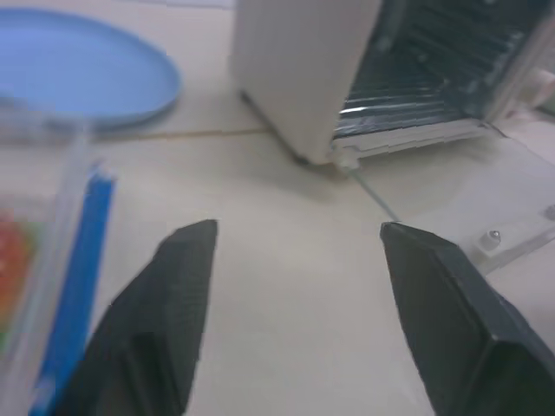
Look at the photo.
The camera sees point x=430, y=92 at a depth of 0.394 m.
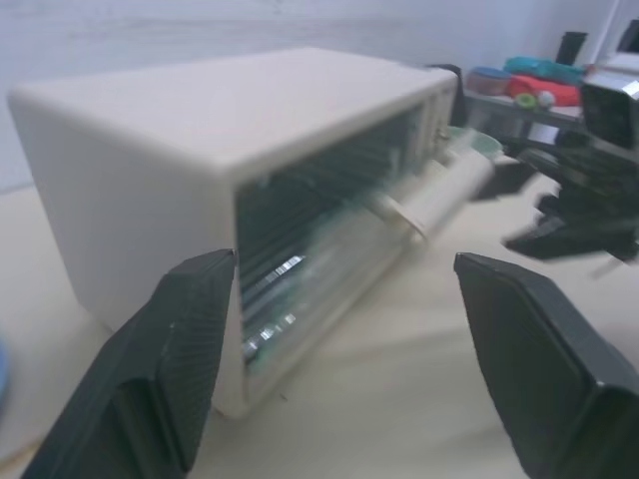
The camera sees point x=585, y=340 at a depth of 0.063 m.
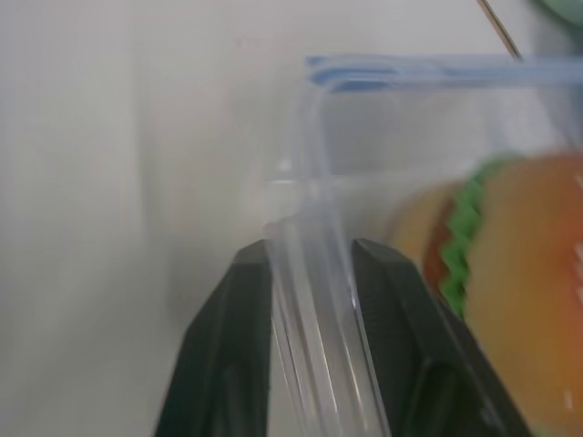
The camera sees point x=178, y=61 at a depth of 0.123 m.
